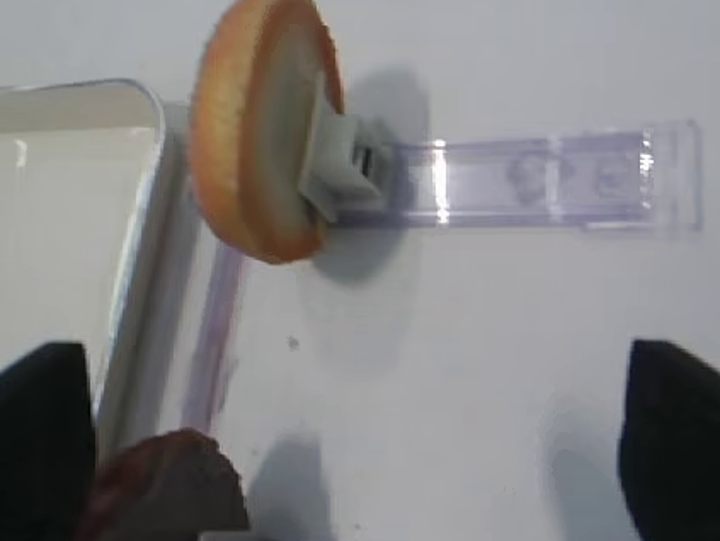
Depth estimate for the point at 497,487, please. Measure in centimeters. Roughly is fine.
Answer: 27 centimeters
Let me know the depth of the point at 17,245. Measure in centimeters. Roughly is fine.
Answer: 37 centimeters
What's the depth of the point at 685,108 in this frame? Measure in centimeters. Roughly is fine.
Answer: 28 centimeters
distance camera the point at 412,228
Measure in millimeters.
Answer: 305 millimeters
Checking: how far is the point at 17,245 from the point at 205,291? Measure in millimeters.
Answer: 99 millimeters
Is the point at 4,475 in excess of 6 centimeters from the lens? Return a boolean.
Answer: true
